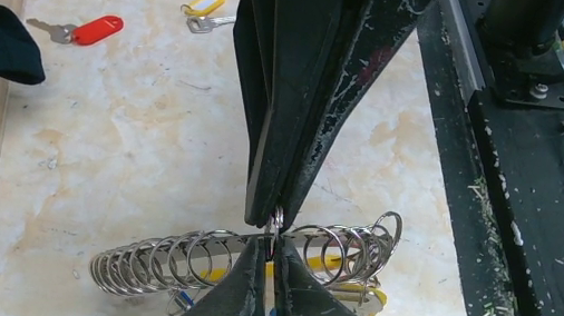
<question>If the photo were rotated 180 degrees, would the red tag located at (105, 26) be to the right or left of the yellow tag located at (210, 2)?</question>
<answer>Right</answer>
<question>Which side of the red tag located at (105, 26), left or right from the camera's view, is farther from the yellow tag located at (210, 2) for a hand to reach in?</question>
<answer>Left</answer>
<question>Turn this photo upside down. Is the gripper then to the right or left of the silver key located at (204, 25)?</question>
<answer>Left</answer>
